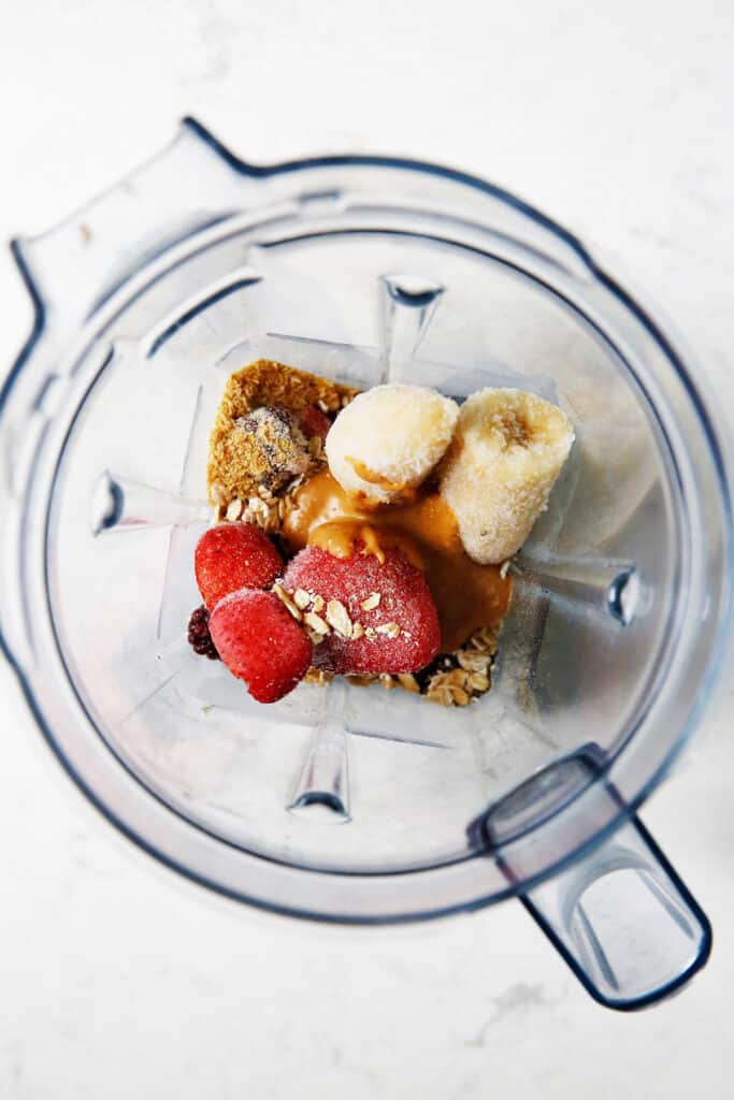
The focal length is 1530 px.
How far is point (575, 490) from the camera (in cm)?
44.7
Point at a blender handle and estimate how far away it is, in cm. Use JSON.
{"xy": [624, 922], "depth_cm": 39.6}
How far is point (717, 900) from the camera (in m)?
0.477
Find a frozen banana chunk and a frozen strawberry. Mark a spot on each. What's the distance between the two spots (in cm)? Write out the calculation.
Frozen banana chunk: at (503, 469), depth ~ 40.4 cm
Frozen strawberry: at (364, 610), depth ~ 41.1 cm
Offset across the image ~ 5.2 cm
Depth offset = 41.1 - 40.4 = 0.7 cm
Total distance = sqrt(offset across the image**2 + depth offset**2) = sqrt(5.2**2 + 0.7**2) = 5.2 cm
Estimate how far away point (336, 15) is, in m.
0.470
